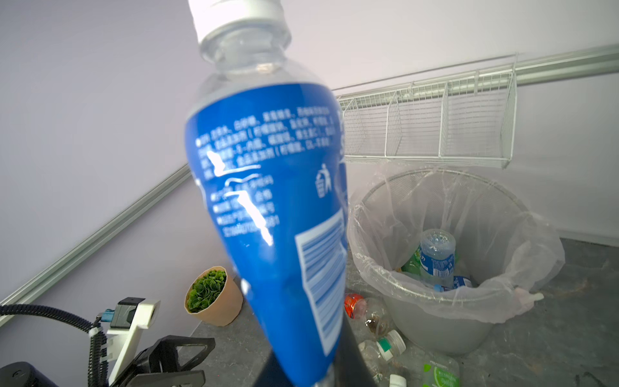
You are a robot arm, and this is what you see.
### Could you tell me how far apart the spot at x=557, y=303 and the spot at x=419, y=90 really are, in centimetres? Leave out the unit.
51.3

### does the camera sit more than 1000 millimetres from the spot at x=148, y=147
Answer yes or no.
no

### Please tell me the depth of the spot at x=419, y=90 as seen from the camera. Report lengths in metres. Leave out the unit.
0.516

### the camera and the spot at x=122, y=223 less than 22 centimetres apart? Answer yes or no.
no

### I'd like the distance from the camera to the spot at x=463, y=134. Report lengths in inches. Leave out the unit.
21.1

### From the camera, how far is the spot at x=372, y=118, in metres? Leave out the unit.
0.639

